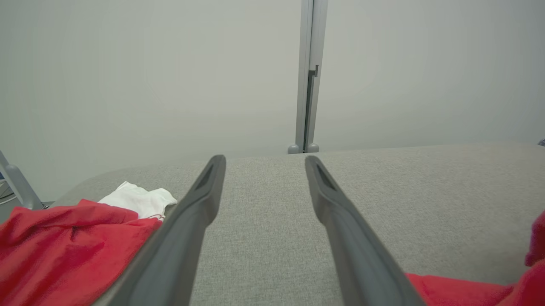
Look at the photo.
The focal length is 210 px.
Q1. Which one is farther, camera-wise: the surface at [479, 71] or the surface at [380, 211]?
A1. the surface at [479, 71]

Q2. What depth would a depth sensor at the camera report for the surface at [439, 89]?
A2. 26.2 inches

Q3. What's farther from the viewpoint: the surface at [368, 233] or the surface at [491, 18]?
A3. the surface at [491, 18]

